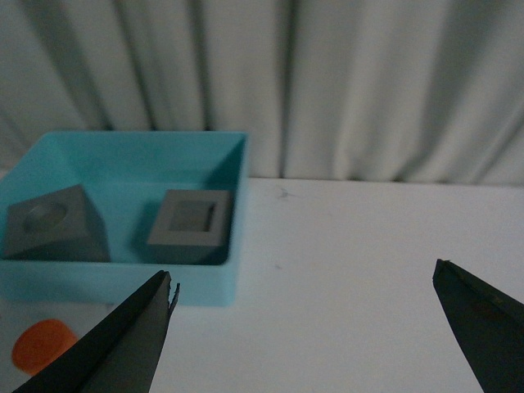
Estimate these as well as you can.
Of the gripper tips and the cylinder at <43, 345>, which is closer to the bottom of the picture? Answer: the cylinder at <43, 345>
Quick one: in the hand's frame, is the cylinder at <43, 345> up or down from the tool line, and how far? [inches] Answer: down by 7.5 in
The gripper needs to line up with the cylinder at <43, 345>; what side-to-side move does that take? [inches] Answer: left by 8.1 in
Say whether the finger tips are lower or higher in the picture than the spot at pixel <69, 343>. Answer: higher
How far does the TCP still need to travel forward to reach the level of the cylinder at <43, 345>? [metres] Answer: about 0.111 m
